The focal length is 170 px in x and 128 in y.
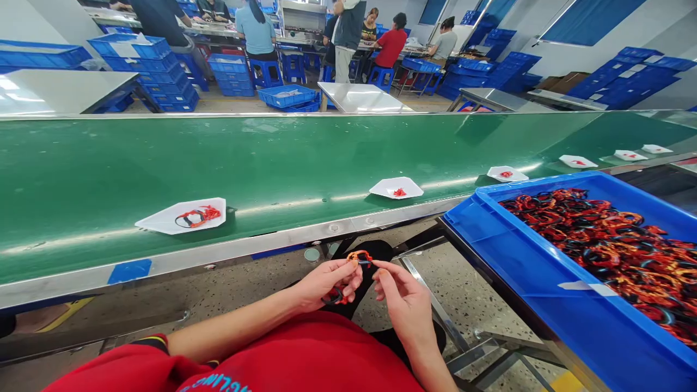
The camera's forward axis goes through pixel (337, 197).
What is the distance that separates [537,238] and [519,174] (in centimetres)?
44.6

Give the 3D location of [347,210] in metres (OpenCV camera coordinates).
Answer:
(0.023, 0.038, 0.380)

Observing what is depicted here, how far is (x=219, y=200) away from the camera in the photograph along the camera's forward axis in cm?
33.7

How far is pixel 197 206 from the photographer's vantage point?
329mm

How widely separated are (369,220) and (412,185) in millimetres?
176

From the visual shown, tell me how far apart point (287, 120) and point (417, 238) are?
2.303 ft

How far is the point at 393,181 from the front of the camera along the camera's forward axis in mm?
432

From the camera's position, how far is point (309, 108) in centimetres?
222.8

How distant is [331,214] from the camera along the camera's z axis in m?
0.36

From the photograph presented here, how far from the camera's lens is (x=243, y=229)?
0.33 meters

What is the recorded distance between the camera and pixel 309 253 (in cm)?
82.6

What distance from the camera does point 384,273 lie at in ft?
0.83

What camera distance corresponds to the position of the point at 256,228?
1.086ft

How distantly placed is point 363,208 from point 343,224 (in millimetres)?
75

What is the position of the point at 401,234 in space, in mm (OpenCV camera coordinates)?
(440, 337, 1165)

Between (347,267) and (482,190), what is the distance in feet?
1.01

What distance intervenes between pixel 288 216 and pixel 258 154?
0.28 meters

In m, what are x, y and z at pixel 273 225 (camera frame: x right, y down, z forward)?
(-0.128, 0.073, 0.338)
